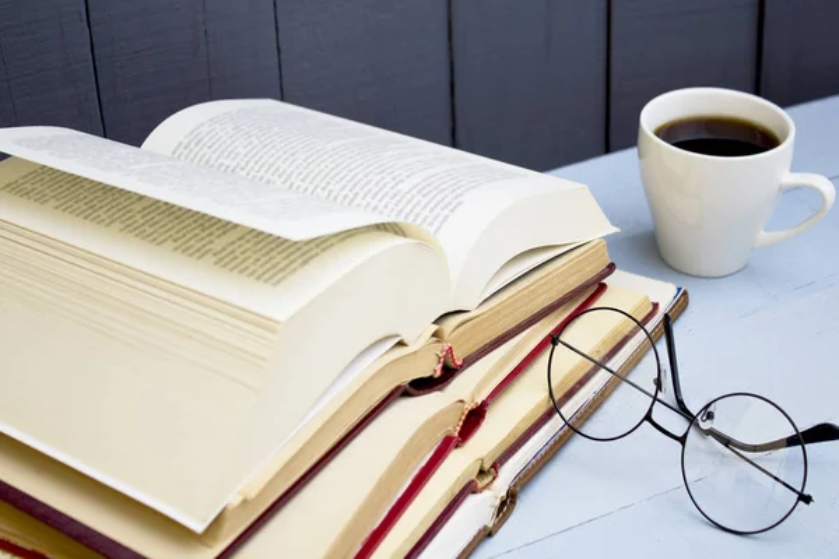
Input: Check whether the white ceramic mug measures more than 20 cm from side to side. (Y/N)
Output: N
